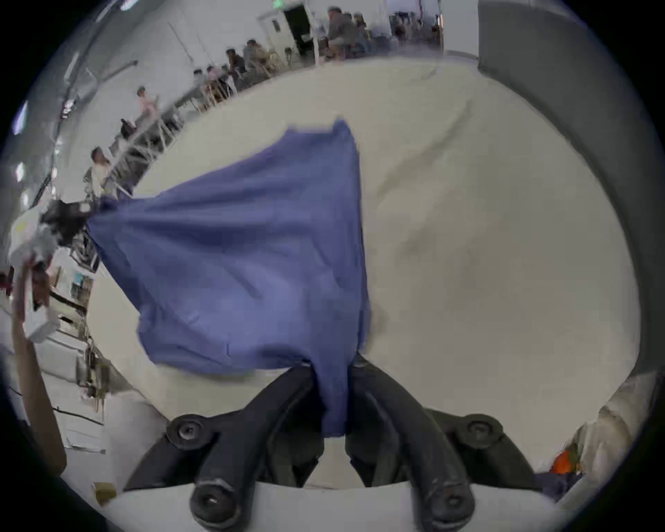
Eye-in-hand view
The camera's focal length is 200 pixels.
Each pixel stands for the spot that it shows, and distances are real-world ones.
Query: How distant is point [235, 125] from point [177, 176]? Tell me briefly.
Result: The distance is about 27.4 cm.
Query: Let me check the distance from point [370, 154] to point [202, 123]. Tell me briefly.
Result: Roughly 115.2 cm.
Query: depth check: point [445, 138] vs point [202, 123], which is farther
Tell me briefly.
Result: That's point [202, 123].
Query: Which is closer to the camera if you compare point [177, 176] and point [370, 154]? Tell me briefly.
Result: It looks like point [370, 154] is nearer.
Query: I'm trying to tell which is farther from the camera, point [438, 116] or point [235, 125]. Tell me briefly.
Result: Point [235, 125], I'd say.
